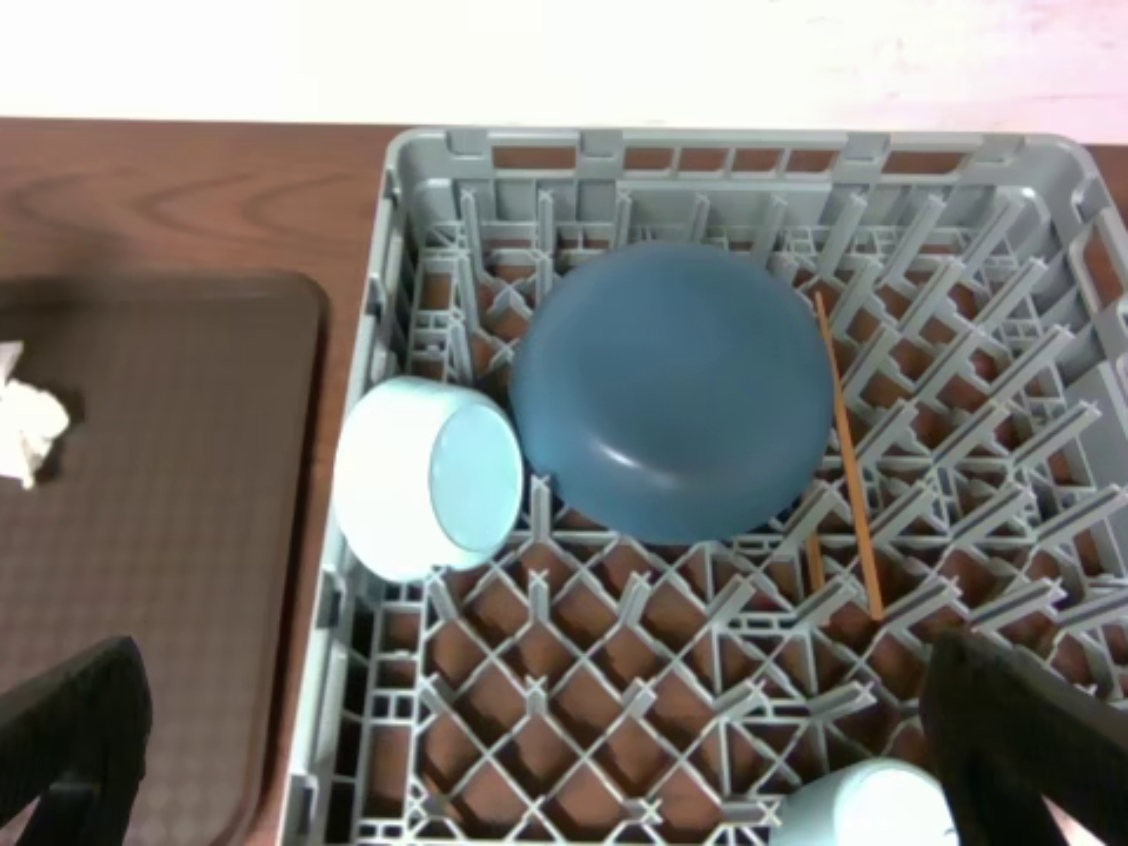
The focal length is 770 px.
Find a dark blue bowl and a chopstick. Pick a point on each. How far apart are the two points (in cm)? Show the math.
Dark blue bowl: at (670, 372), depth ≈ 43.3 cm
Chopstick: at (868, 565), depth ≈ 46.1 cm
Difference across the image ≈ 17.0 cm
Depth difference = 46.1 - 43.3 = 2.8 cm
Total distance = √(difference across the image² + depth difference²) = √(17.0² + 2.8²) = 17.2 cm
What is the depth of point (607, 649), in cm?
45.9
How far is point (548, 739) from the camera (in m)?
0.438
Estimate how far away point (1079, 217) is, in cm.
51.8
